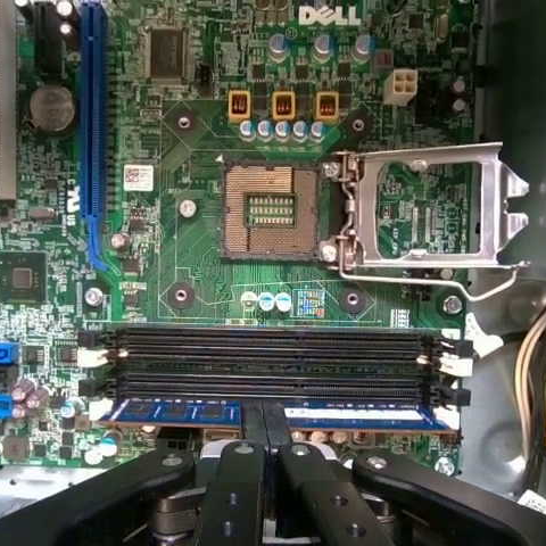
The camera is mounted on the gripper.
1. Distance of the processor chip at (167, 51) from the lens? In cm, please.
Looks like 19.2 cm.
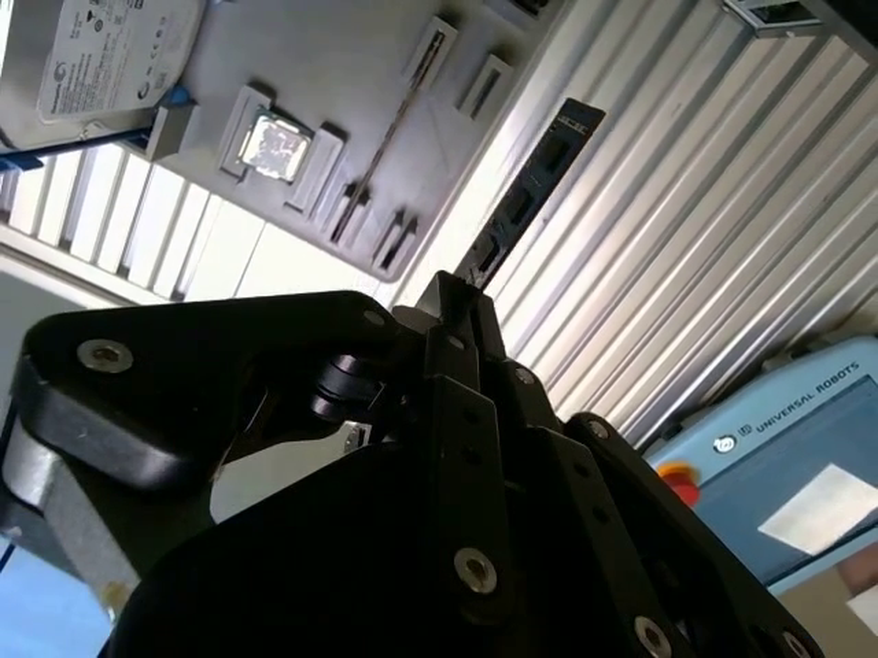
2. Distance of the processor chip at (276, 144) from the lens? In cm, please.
Looks like 32.5 cm.
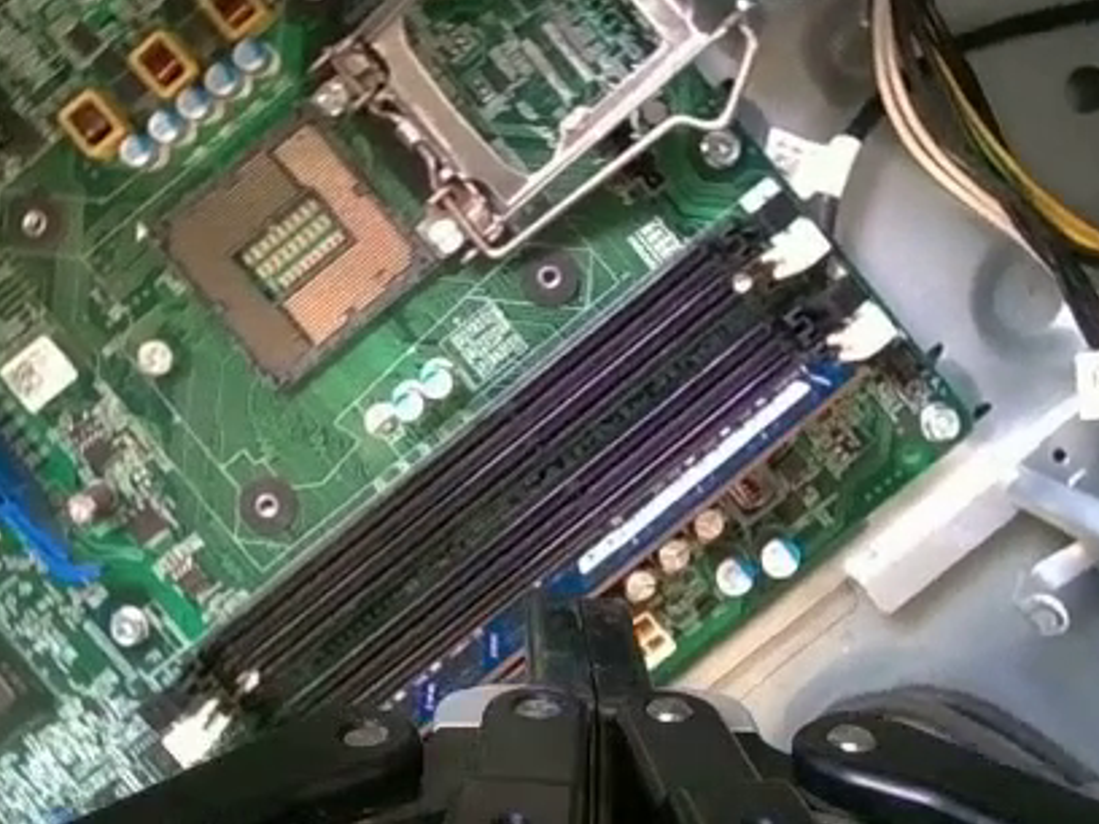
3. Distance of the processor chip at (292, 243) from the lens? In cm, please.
Looks like 21.6 cm.
